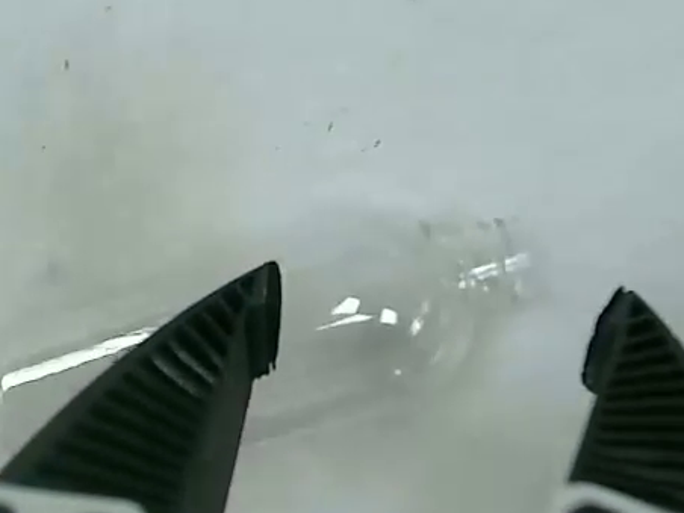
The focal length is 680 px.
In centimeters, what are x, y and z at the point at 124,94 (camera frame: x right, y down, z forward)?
(-4.6, -3.4, 14.1)

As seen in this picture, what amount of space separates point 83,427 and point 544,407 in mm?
109

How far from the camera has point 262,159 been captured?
14.5 centimetres

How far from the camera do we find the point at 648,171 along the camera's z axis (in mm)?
138

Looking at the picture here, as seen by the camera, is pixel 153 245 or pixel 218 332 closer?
pixel 218 332

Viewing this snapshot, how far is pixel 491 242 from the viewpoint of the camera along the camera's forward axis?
0.148m

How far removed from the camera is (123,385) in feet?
0.324

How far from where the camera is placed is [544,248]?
14.7 centimetres

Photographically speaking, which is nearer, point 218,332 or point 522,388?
point 218,332

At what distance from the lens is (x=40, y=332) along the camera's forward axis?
16.7cm

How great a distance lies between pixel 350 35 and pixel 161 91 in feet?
0.135

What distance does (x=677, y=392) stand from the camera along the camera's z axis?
9.8 centimetres

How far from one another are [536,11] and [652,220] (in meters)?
0.050

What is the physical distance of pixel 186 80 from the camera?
13.9 cm

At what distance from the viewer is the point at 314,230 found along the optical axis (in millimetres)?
151

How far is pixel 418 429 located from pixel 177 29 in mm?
107

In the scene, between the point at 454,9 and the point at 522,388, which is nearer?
the point at 454,9

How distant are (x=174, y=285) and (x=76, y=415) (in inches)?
2.68

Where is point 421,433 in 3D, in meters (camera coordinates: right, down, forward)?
(0.019, 0.043, 0.170)

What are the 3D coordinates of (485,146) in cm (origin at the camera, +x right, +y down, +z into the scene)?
(2.9, -2.3, 13.9)
